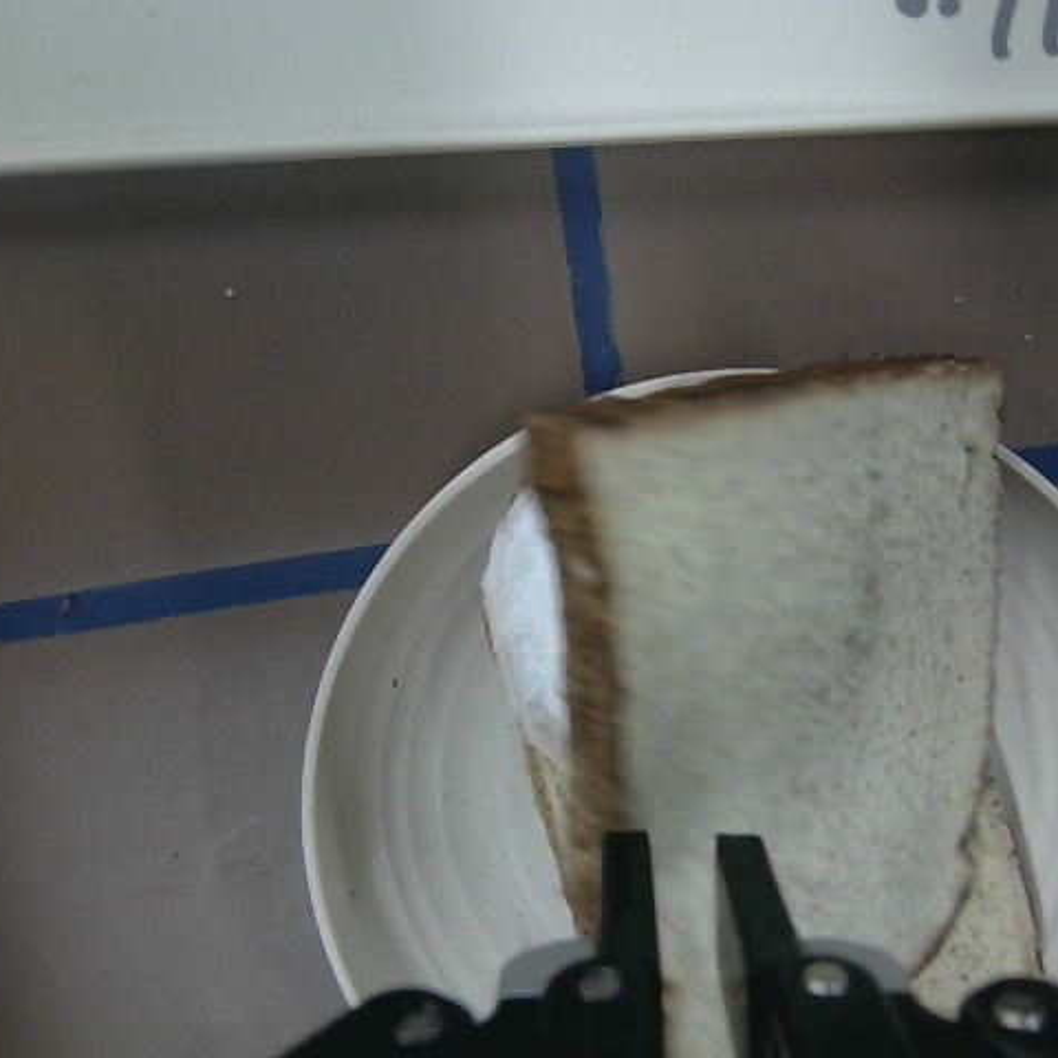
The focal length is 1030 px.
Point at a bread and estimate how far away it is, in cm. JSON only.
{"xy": [774, 541], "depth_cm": 18.7}
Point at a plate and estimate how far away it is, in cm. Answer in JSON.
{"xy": [433, 876], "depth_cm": 24.6}
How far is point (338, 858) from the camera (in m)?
0.232
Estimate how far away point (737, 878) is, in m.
0.141
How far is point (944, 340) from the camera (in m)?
0.247
